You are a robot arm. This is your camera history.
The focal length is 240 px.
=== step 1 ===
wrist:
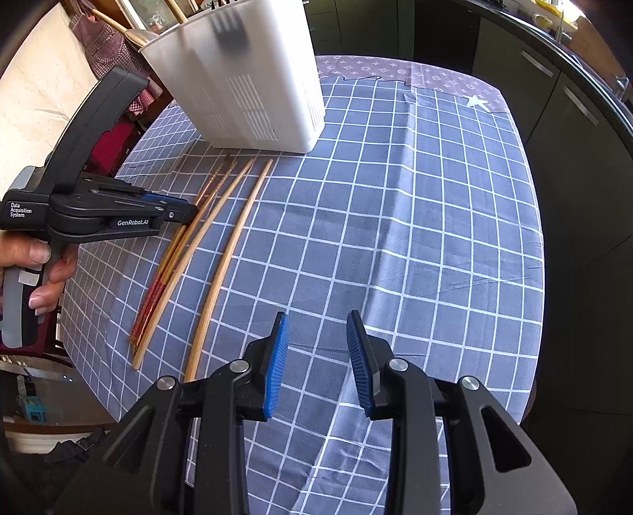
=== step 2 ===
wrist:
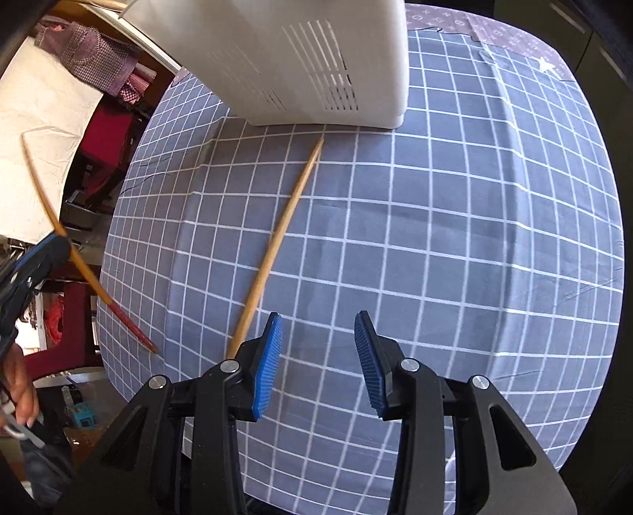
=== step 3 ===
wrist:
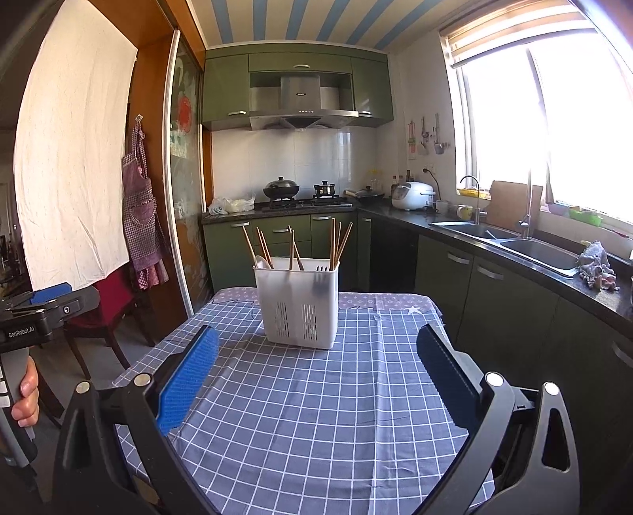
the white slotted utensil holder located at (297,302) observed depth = 41 centimeters
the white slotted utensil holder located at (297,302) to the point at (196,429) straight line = 26 centimeters
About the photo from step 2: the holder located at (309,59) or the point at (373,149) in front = the holder located at (309,59)
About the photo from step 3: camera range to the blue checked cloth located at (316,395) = 32 centimeters
